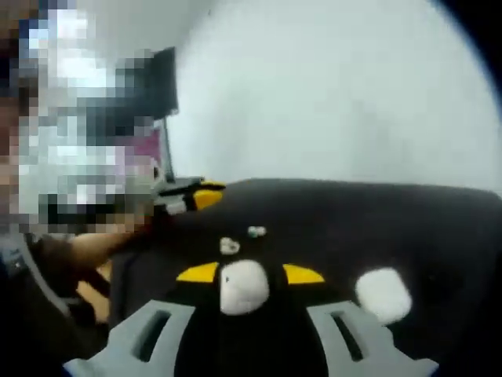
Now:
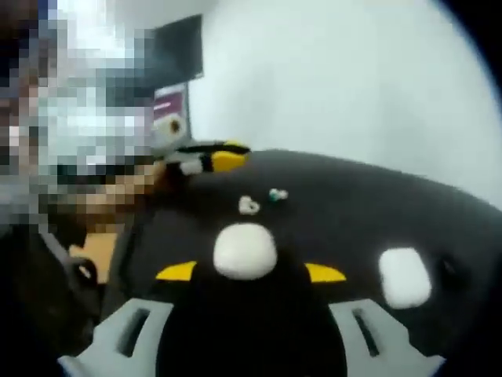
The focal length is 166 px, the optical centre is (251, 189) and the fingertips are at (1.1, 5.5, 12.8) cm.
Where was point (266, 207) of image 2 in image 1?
[246, 244]
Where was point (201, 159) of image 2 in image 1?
[185, 200]
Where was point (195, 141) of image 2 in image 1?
[175, 183]
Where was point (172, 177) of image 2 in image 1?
[158, 217]
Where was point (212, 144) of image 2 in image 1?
[190, 184]
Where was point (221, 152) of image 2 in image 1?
[201, 191]
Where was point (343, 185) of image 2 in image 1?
[319, 212]
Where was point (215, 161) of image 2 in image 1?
[197, 199]
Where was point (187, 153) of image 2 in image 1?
[170, 196]
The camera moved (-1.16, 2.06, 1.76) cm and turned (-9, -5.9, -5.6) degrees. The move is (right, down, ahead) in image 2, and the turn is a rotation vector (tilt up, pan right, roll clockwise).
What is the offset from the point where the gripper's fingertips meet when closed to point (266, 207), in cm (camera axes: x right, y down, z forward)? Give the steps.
In image 1: (246, 244)
Lens distortion: small
Corrected for the turn = (246, 244) rotated by (9, 5.9, 5.6) degrees = (259, 216)
Shift in y = 216 - 207 = 9 px, too small to triangulate
Depth by eye ≈ 24.4 cm
Right of the camera = (x - centre x) × depth / focal length = (266 - 251) × 24.4 / 166 = 2.2 cm
Down from the camera = (y - centre y) × depth / focal length = (207 - 189) × 24.4 / 166 = 2.6 cm
Offset = (right, down, depth) - fingertips = (2.2, 2.6, 24.4) - (1.1, 5.5, 12.8) = (1.1, -2.9, 11.6) cm
Would closing now pinch that exact spot? no
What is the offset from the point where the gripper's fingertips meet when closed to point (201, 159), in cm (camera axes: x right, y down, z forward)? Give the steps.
In image 1: (185, 200)
Lens distortion: too large to triangulate
Depth by eye ≈ 24.2 cm
Right of the camera ≈ -7.5 cm
Down from the camera ≈ -4.5 cm
Offset = (right, down, depth) - fingertips = (-7.5, -4.5, 24.2) - (1.1, 5.5, 12.8) = (-8.6, -10.0, 11.4) cm
Would closing now pinch that exact spot? no
